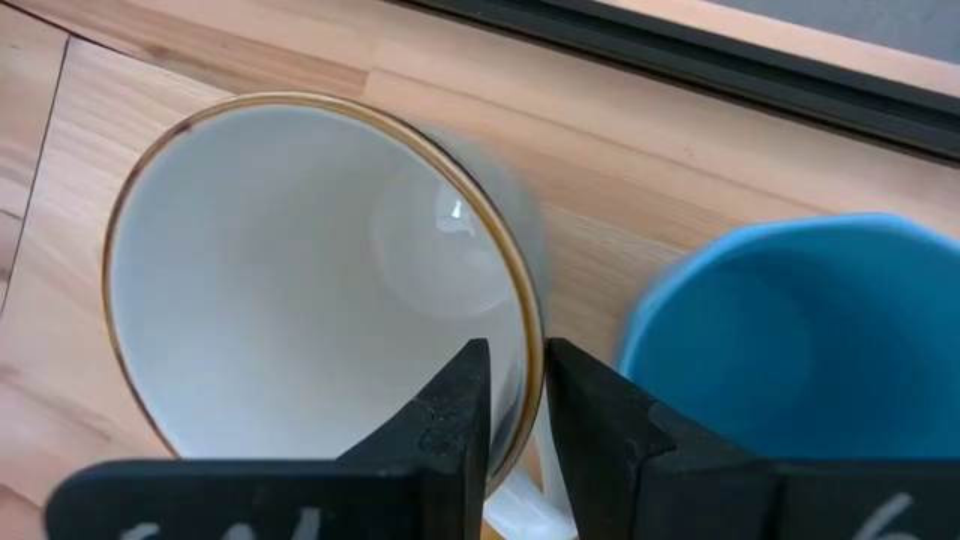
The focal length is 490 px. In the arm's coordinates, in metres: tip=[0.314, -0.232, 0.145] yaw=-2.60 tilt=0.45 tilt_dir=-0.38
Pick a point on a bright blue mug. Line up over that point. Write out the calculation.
Bright blue mug: pixel (794, 330)
Where the gripper would land: (577, 309)
Gap right in the picture ≈ 0.082 m
Gap up in the picture ≈ -0.001 m
Picture right, in the arm's axes = (cos(yaw), sin(yaw)) = (cos(-2.60), sin(-2.60)) = (-0.857, -0.516)
Picture up, in the arm's axes = (-sin(yaw), cos(yaw)) = (0.516, -0.857)
Move = gap right × picture right + gap up × picture up = 0.082 × (-0.857, -0.516) + (-0.001) × (0.516, -0.857) = (-0.071, -0.041) m
New position = tip + move = (0.314, -0.232) + (-0.071, -0.041) = (0.243, -0.273) m
Distance to move = √((-0.071)² + (-0.041)²) = 0.082 m
Lined up before moving (within 0.02 m)? 0.082 ≥ 0.02, so no
